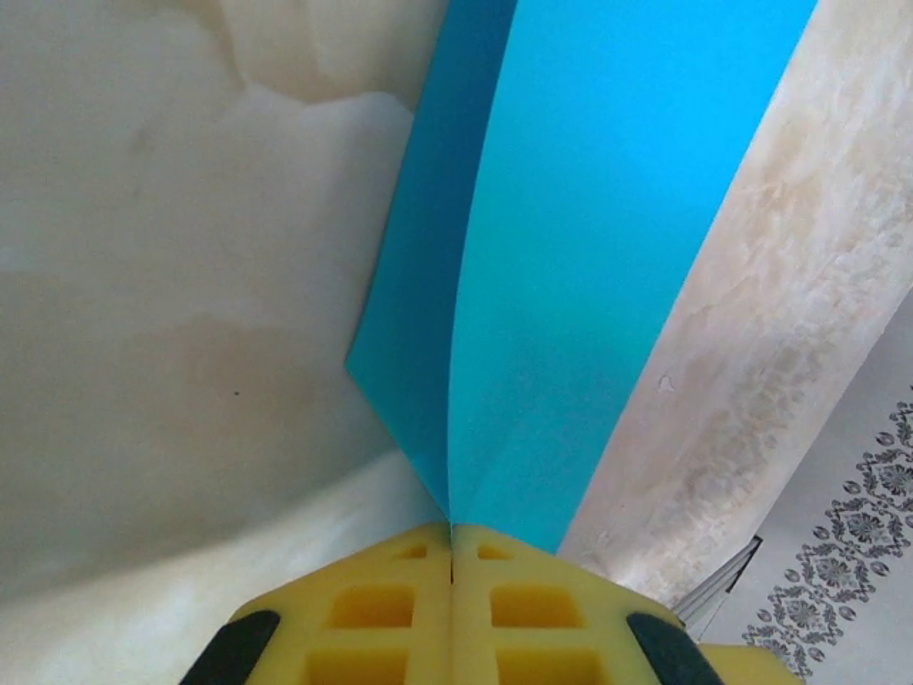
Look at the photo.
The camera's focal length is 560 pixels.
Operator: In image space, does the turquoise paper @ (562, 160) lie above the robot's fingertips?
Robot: Yes.
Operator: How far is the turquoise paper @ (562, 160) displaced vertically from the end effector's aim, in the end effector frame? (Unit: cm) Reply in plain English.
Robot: The up/down offset of the turquoise paper @ (562, 160) from the tool axis, in the tool frame, is 6.0 centimeters up.
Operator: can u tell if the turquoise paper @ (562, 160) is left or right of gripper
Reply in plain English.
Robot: In this image, the turquoise paper @ (562, 160) sits on the gripper's right.
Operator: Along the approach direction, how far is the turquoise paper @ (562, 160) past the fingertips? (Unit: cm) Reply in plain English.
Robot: For the fingertips to be even with the turquoise paper @ (562, 160), the arm must advance 2.0 centimeters.
